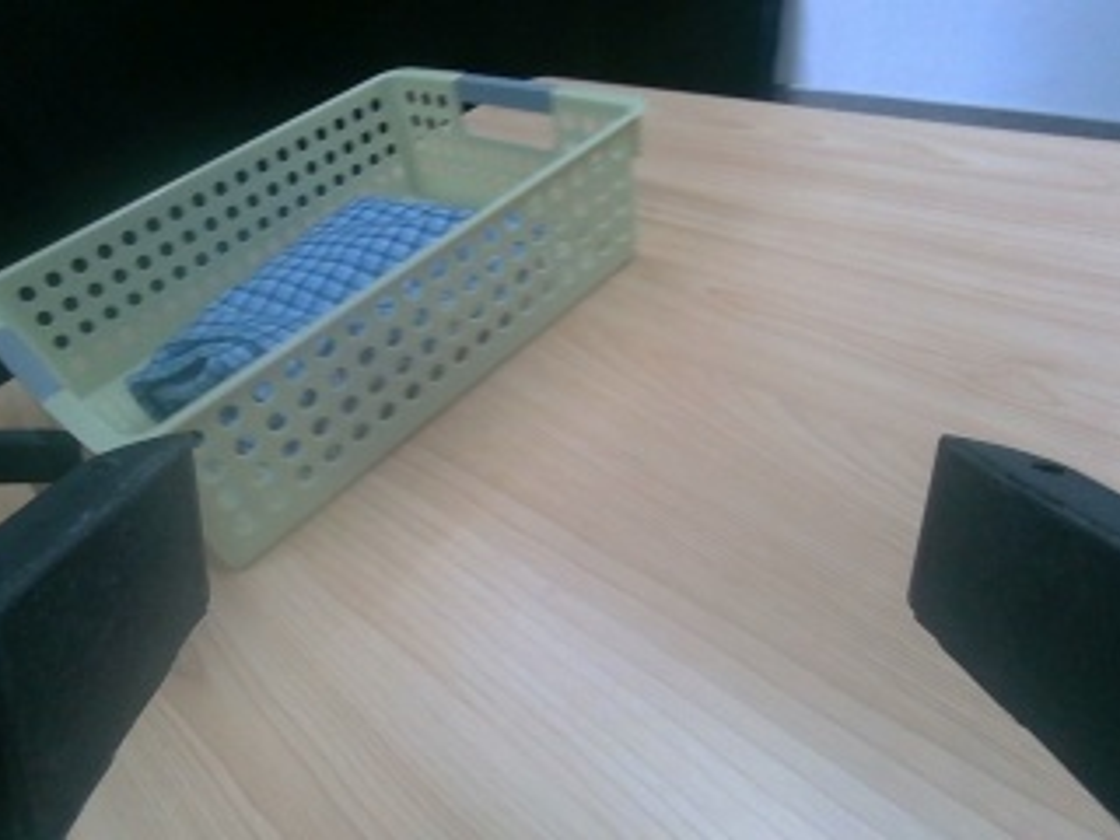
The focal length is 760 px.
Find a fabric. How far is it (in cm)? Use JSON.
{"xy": [372, 232], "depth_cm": 40.3}
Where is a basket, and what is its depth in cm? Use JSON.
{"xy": [75, 313], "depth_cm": 40.9}
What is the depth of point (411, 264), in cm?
29.8
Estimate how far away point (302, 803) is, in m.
0.235
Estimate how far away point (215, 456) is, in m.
0.274
